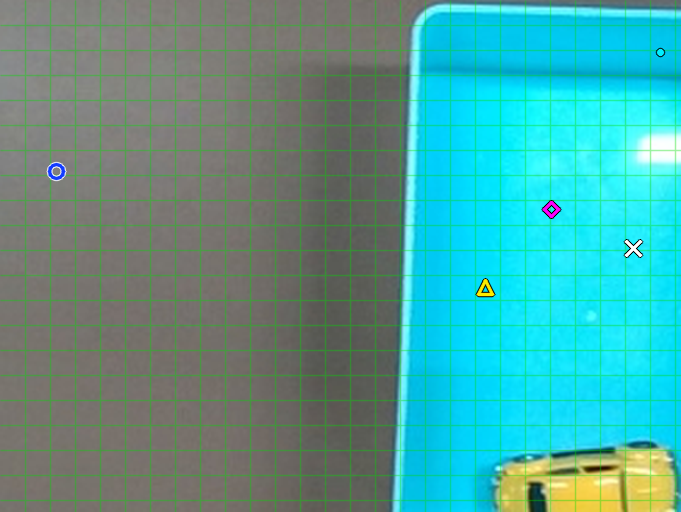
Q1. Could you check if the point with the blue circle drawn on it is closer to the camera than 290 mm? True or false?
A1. false

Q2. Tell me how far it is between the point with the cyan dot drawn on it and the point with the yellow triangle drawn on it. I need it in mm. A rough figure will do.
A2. 164 mm

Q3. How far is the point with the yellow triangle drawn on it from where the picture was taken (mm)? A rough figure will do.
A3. 578 mm

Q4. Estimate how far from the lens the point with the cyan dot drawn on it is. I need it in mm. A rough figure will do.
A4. 538 mm

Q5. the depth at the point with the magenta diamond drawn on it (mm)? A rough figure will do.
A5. 579 mm

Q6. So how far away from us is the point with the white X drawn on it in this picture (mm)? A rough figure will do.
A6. 580 mm

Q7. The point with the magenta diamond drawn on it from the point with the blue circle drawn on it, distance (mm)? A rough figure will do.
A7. 304 mm

